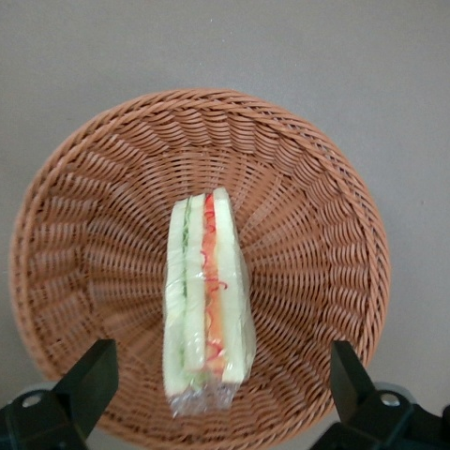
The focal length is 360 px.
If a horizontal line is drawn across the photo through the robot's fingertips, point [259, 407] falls below it.
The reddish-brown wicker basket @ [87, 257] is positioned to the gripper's left.
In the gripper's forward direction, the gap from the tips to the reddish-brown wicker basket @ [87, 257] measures 0.16 m.
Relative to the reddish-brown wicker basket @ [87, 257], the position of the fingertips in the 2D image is lower.
